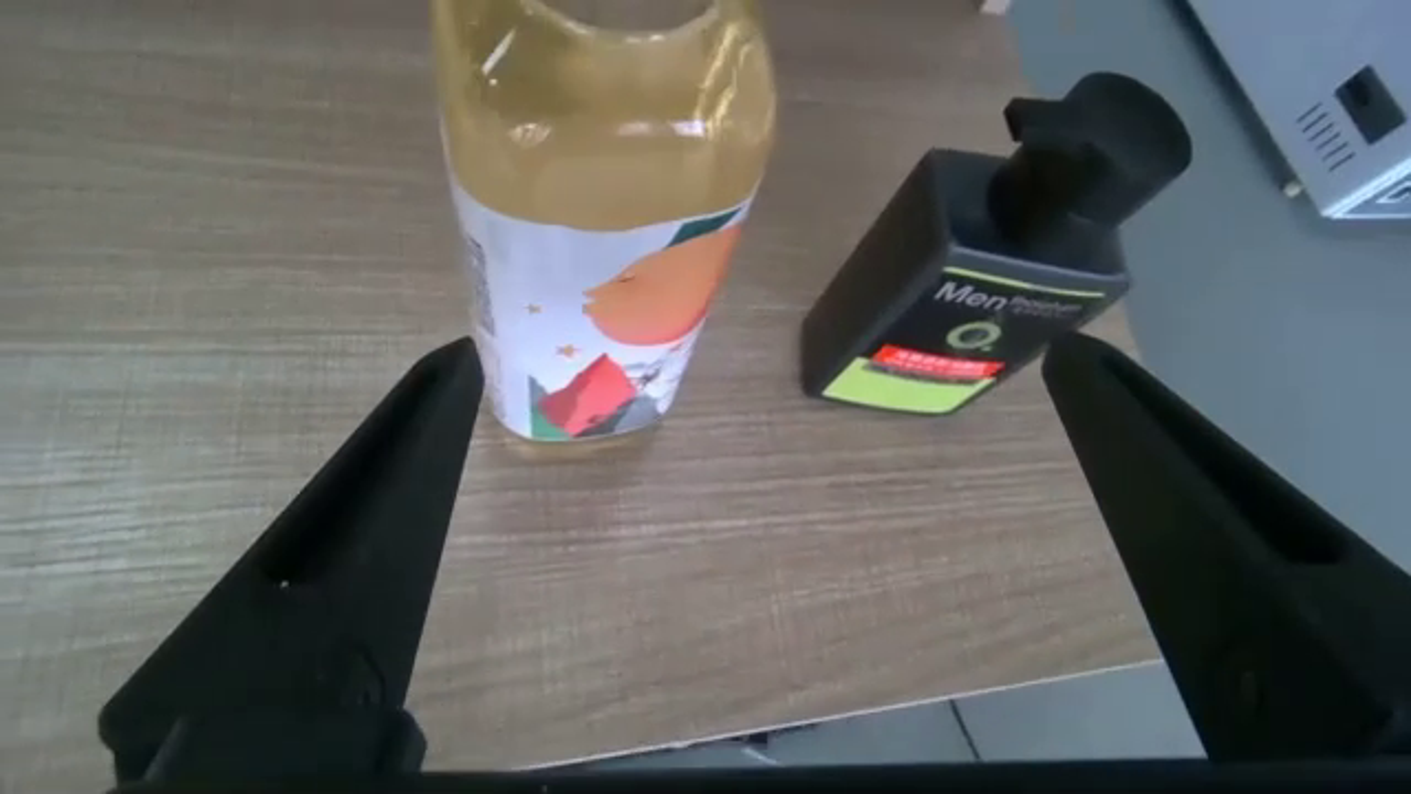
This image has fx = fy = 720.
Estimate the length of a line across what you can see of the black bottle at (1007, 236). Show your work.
Real size ≈ 14.6 cm
Endpoints: (800, 382), (1177, 118)
Size in pixels = √((1177 - 800)² + (382 - 118)²) = 460 px
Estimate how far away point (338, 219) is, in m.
0.259
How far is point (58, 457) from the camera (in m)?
0.208
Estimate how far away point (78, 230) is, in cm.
23.5
